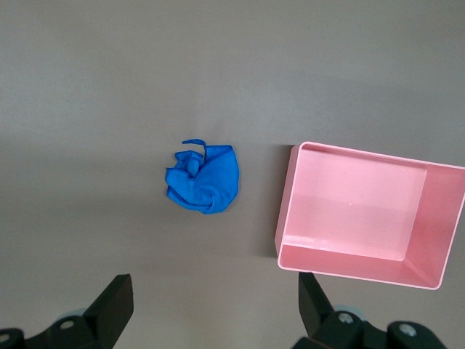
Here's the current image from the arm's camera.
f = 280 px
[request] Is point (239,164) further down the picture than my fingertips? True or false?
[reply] False.
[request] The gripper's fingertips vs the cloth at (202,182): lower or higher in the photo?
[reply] In the photo, the gripper's fingertips appear lower than the cloth at (202,182).
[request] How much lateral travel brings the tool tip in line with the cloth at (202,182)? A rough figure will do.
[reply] Maybe 50mm to the left.
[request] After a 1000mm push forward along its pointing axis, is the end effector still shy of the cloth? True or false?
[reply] false
